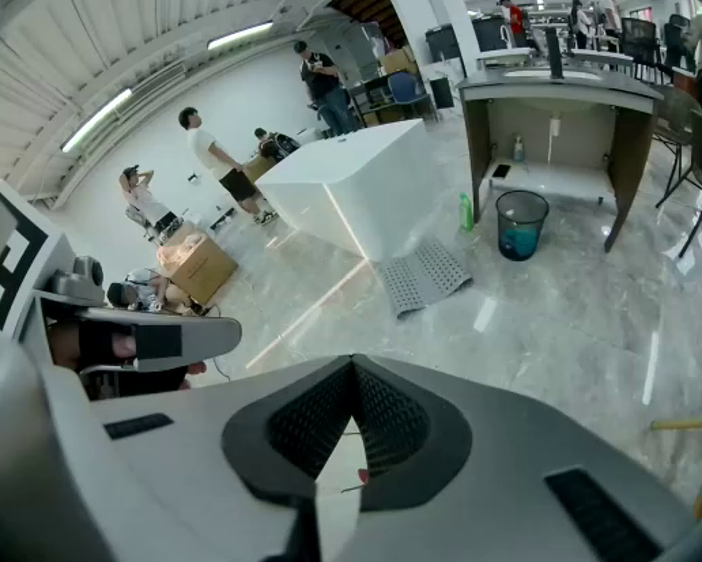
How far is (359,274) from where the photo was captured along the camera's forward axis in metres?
1.260

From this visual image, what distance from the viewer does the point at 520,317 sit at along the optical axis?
0.720 m

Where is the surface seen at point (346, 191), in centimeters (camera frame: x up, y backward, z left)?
(41.0, -88.5, 2.3)

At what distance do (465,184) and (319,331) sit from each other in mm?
1435

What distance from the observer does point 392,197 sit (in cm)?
104.3

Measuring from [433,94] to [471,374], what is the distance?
10.572 ft

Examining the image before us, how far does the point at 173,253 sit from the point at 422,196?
246.0 cm

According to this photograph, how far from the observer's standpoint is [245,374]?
3.852 ft

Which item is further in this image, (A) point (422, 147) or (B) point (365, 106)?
(B) point (365, 106)

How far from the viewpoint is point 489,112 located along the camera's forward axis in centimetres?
81.4

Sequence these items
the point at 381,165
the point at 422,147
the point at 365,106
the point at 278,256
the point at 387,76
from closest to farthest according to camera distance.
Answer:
the point at 381,165 → the point at 422,147 → the point at 278,256 → the point at 387,76 → the point at 365,106

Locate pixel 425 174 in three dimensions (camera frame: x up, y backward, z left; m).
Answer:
(0.667, -1.156, -0.474)

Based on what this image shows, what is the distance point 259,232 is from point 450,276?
228.7cm

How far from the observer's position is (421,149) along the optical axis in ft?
3.434

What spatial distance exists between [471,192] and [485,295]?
81.3 centimetres

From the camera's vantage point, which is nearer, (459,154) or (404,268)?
(404,268)

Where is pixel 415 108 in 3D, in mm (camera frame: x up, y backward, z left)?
(2479, -2300, -943)

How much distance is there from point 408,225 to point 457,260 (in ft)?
1.264

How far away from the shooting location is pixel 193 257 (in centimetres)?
172.4

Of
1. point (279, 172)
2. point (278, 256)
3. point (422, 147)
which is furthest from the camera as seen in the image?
point (278, 256)

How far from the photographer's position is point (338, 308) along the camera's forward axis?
1.183 meters

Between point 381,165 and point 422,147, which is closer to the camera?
point 381,165

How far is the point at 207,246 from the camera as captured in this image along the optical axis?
1808 millimetres
